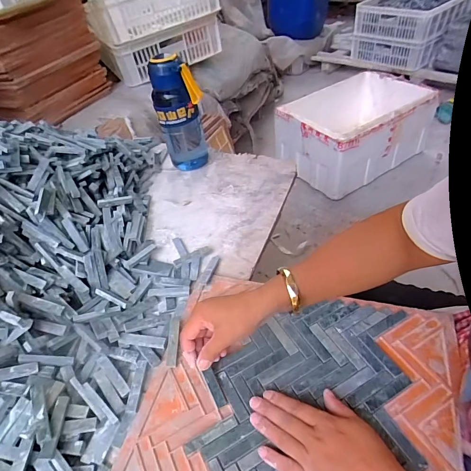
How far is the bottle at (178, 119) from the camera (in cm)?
70.5
